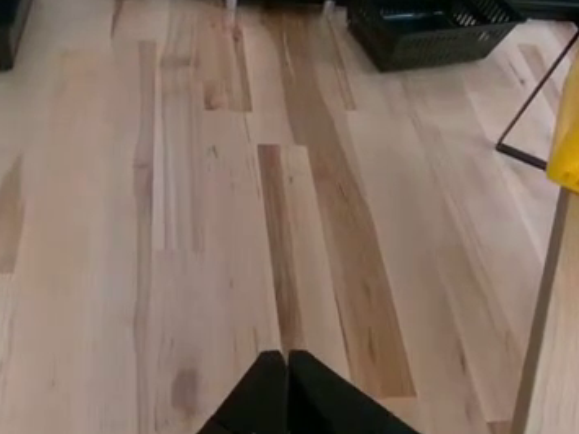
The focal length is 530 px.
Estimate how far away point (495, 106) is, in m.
0.526
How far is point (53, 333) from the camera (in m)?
0.350
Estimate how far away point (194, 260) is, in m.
0.393
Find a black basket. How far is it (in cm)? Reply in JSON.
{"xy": [442, 13], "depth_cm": 59.5}
